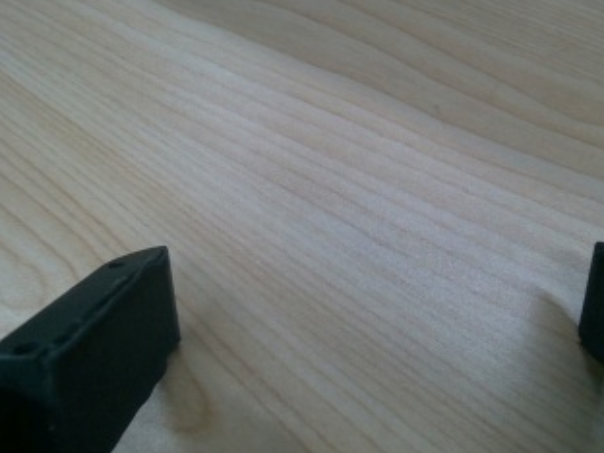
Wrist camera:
Query: Need the closer of the spot at (x=316, y=291) and the spot at (x=66, y=419) to the camera.
(1) the spot at (x=66, y=419)
(2) the spot at (x=316, y=291)
Result: (1) the spot at (x=66, y=419)
Query: Is the spot at (x=494, y=115) nearer to the point the photo was taken from than the spot at (x=372, y=384)?
(1) Yes
(2) No
Result: (2) No
Query: How far off is the spot at (x=283, y=20) from whoever took this picture?
(1) 23 inches
(2) 6 inches
(3) 9 inches
(4) 14 inches
Result: (2) 6 inches
Query: For my depth test, please say which of the spot at (x=95, y=33) and the spot at (x=525, y=80) is the farther object.
(1) the spot at (x=95, y=33)
(2) the spot at (x=525, y=80)
Result: (1) the spot at (x=95, y=33)
